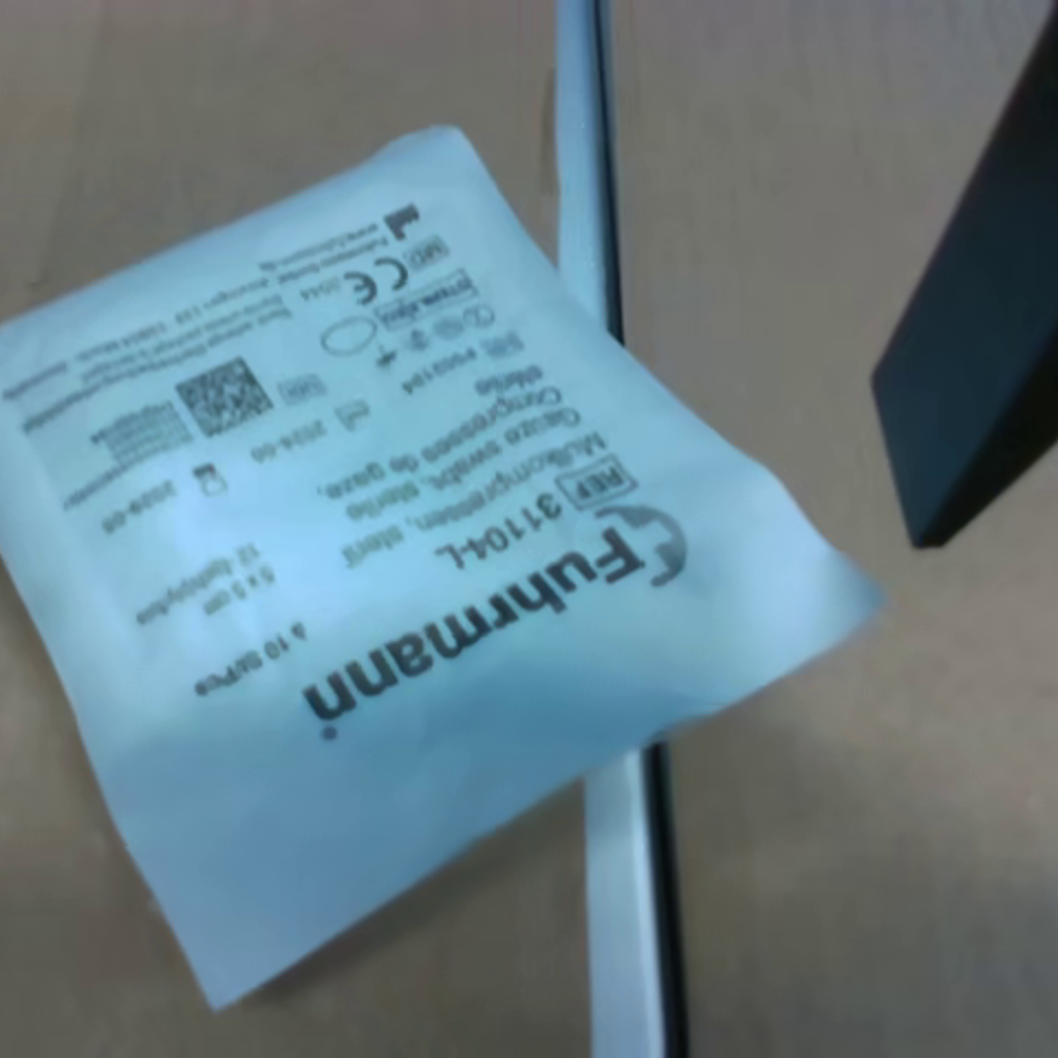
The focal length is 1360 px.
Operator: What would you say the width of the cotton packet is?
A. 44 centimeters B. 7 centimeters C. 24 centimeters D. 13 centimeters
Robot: B
